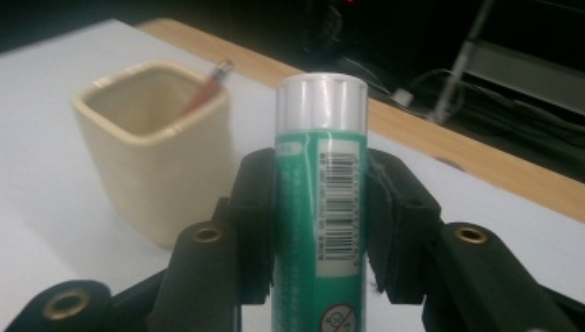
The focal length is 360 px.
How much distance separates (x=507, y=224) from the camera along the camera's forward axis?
0.316m

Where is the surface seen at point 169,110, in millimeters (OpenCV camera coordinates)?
(-98, -44, 282)

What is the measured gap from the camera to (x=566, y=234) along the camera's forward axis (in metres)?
0.313

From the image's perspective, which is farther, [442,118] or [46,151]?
[442,118]

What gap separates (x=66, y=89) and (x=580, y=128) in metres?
2.003

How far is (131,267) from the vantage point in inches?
10.07

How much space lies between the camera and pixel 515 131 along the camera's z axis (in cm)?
164.3

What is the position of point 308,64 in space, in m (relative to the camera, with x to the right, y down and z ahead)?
(0.078, -0.511, 1.794)

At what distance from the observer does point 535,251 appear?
296 mm

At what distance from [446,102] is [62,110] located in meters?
1.509

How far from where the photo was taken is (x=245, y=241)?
0.239 ft

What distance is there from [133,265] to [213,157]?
3.98 inches

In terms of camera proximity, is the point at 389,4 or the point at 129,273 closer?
the point at 129,273

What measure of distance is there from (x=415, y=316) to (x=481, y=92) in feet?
6.182

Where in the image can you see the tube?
(321,210)

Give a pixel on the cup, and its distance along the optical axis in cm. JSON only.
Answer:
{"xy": [152, 148], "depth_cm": 19.9}

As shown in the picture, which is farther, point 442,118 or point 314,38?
point 314,38

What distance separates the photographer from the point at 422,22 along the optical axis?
148.9 cm

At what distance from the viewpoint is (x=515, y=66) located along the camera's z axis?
139.7 centimetres
